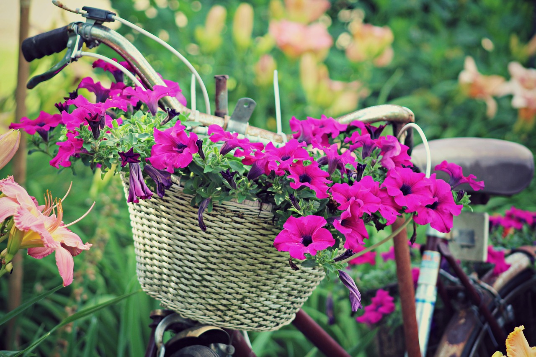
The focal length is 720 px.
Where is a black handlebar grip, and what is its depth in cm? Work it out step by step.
Position in the image: (45, 44)
Endpoints: (22, 53), (68, 34)
Span in pixels = √((68 − 22)² + (53 − 34)²) = 50 px
Actual span ≈ 7.2 cm
Depth = focal length × actual span / span in pixels = 720 × 7.2 / 50 = 103.7 cm
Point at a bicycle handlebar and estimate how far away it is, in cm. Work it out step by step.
Position in the image: (154, 78)
Endpoints: (25, 40), (408, 137)
Span in pixels = √((408 − 25)² + (137 − 40)²) = 395 px
Actual span ≈ 57.3 cm
Depth = focal length × actual span / span in pixels = 720 × 57.3 / 395 = 104.4 cm
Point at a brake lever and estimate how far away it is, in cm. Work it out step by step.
Position in the image: (66, 59)
Endpoints: (31, 88), (82, 22)
Span in pixels = √((82 − 31)² + (88 − 22)²) = 83 px
Actual span ≈ 11.7 cm
Depth = focal length × actual span / span in pixels = 720 × 11.7 / 83 = 101.5 cm
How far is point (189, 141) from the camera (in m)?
0.885
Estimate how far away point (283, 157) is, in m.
0.910
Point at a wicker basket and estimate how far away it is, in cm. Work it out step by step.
Position in the image: (216, 263)
Endpoints: (131, 221), (302, 304)
Span in pixels = √((302 − 131)² + (304 − 221)²) = 190 px
Actual span ≈ 25.8 cm
Depth = focal length × actual span / span in pixels = 720 × 25.8 / 190 = 97.8 cm
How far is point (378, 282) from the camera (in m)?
1.549
